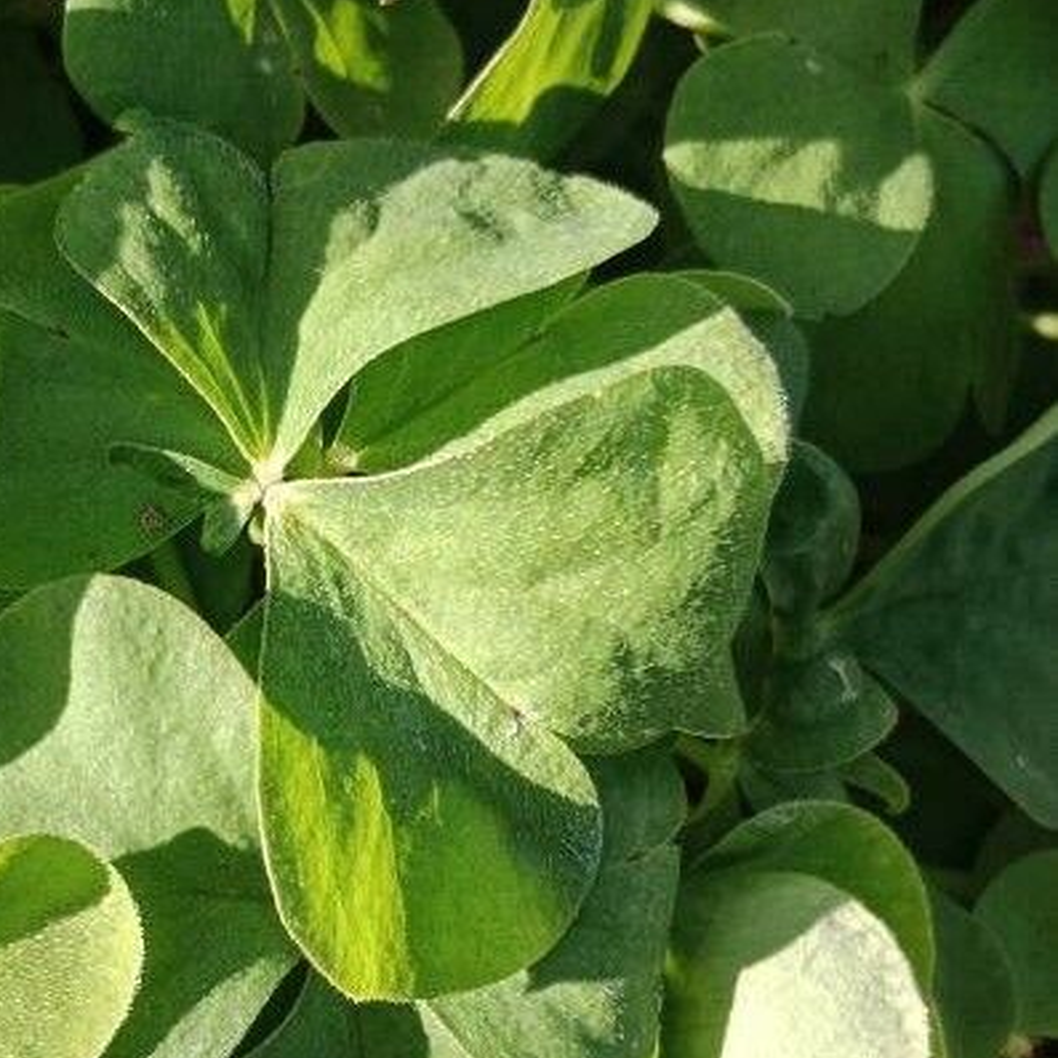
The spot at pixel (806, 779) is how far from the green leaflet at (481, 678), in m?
Straight-line distance, the green leaflet at (481, 678) to the spot at pixel (806, 779): 0.023 metres.
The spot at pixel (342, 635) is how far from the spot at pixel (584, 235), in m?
Straight-line distance, the spot at pixel (584, 235) to the spot at pixel (342, 635): 0.020 metres.
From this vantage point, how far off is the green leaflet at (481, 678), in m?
The green leaflet at (481, 678) has a depth from the camera of 0.148 metres.
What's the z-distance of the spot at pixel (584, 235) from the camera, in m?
From where the picture was taken, the spot at pixel (584, 235) is about 0.148 metres away.
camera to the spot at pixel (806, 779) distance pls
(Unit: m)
Seen from the camera, the spot at pixel (806, 779) lies at a depth of 0.163 metres.
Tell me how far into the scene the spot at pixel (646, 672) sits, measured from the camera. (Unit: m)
From where the picture was taken, the spot at pixel (646, 672) is about 0.146 metres away.
